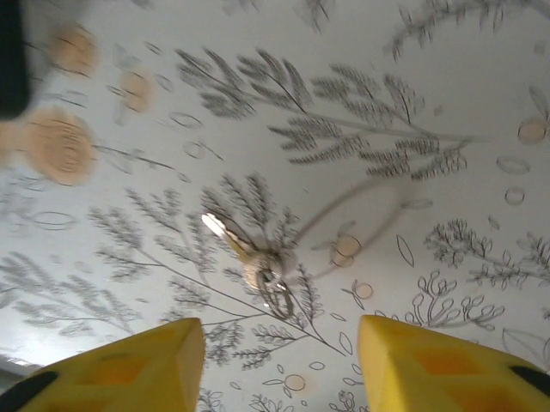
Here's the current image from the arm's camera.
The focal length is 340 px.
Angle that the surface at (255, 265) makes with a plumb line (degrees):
88
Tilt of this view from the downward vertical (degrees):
17
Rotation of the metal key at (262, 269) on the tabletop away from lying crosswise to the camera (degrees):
56
